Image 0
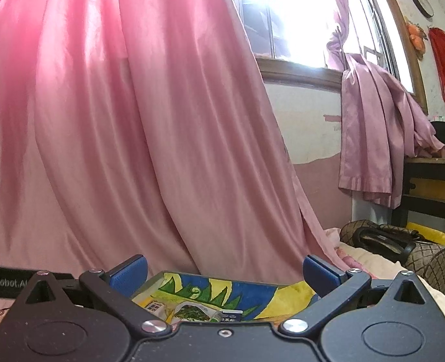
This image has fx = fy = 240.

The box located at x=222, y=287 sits 19 inches from the camera.
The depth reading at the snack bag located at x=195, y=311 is 15 inches.
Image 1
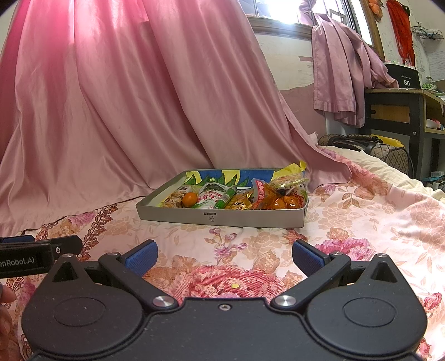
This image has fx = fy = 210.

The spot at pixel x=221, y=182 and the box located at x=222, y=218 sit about 9 inches from each other.
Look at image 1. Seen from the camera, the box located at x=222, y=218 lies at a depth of 14 inches.
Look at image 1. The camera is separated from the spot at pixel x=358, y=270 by 3 inches.
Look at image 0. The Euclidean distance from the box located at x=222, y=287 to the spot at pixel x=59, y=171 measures 17 inches.
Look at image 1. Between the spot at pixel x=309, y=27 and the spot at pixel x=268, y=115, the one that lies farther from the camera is the spot at pixel x=309, y=27.
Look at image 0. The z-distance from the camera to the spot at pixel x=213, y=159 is 20 inches.
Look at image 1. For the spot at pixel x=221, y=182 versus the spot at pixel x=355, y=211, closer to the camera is the spot at pixel x=355, y=211.
